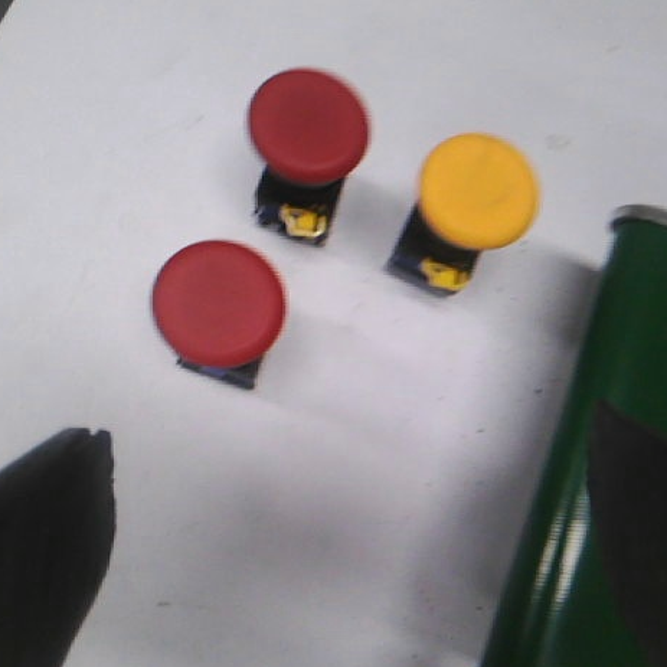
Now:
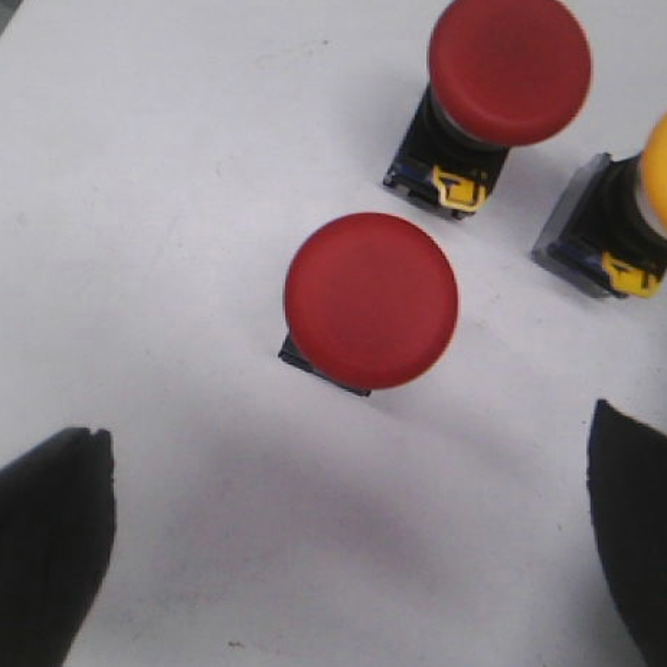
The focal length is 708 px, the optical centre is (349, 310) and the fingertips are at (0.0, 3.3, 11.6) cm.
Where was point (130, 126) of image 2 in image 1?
[45, 196]
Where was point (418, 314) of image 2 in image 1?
[252, 310]
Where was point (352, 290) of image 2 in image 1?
[200, 297]
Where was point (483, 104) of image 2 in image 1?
[293, 156]
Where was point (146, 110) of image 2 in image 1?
[58, 182]
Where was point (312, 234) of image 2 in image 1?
[168, 259]
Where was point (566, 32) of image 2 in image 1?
[345, 99]
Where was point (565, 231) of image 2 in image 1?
[397, 245]
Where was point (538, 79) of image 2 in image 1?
[329, 134]
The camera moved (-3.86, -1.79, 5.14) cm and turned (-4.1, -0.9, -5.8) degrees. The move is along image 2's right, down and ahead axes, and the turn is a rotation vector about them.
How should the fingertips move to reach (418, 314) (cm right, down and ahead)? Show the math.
In image 1: (252, 310)
Lens distortion: small
Corrected for the turn = (252, 310) rotated by (4.1, 0.9, 5.8) degrees = (266, 250)
Shift in x = 266 - 418 = -152 px
Pixels from centre = 266 - 349 = -83 px
Depth = (focal length × move right - pixels from centre × move ahead) / shift = (708 × (-3.86) - (-83) × 5.14) / (-152) = (-2732.88 - (-426.62)) / (-152) = -2306.26 / (-152) = 15.2 cm
Right of the camera = (x - centre x) × depth / focal length = (418 - 349) × 15.2 / 708 = 1.5 cm
Down from the camera = (y - centre y) × depth / focal length = (314 - 310) × 15.2 / 708 = 0.1 cm
From the fingertips = (right, down, depth) - fingertips = (1.5, 0.1, 15.2) - (0.0, 3.3, 11.6) = (1.5, -3.2, 3.6) cm
Between the fingers? no
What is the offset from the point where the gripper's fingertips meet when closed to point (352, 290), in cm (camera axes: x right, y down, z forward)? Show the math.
In image 1: (200, 297)
Lens distortion: small
Corrected for the turn = (200, 297) rotated by (4.1, 0.9, 5.8) degrees = (216, 232)
Shift in x = 216 - 352 = -136 px
Pixels from centre = 216 - 349 = -133 px
Depth = (focal length × move right - pixels from centre × move ahead) / shift = (708 × (-3.86) - (-133) × 5.14) / (-136) = (-2732.88 - (-683.62)) / (-136) = -2049.26 / (-136) = 15.1 cm
Right of the camera = (x - centre x) × depth / focal length = (352 - 349) × 15.1 / 708 = 0.1 cm
Down from the camera = (y - centre y) × depth / focal length = (290 - 310) × 15.1 / 708 = -0.4 cm
From the fingertips = (right, down, depth) - fingertips = (0.1, -0.4, 15.1) - (0.0, 3.3, 11.6) = (0.1, -3.7, 3.5) cm
Between the fingers? no
